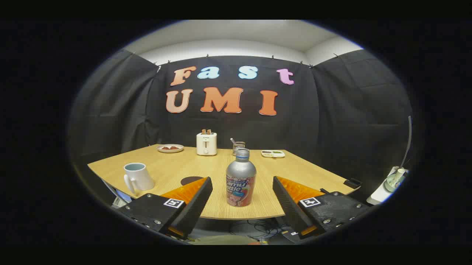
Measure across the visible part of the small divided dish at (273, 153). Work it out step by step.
Real size: about 15.7 cm
Edge pixels: (260, 153), (285, 154)
Apparent size = sqrt((285 - 260)^2 + (154 - 153)^2) = 25 px
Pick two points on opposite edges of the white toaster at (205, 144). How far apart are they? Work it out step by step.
Real size: about 12.6 cm
Edge pixels: (196, 144), (216, 144)
Apparent size = 216 - 196 = 20 px
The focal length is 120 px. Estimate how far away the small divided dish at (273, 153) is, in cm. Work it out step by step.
Distance = focal length * real size / apparent size = 120 * 15.7 / 25 = 75.4 cm
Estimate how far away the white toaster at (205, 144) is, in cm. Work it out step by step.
Distance = focal length * real size / apparent size = 120 * 12.6 / 20 = 75.6 cm
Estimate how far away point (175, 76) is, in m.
0.927
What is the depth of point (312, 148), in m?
0.886
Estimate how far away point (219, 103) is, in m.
0.930
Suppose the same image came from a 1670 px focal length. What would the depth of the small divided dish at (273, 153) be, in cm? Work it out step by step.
Distance = focal length * real size / apparent size = 1670 * 15.7 / 25 = 1048.8 cm
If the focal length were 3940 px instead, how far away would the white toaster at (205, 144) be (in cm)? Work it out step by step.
Distance = focal length * real size / apparent size = 3940 * 12.6 / 20 = 2482.2 cm
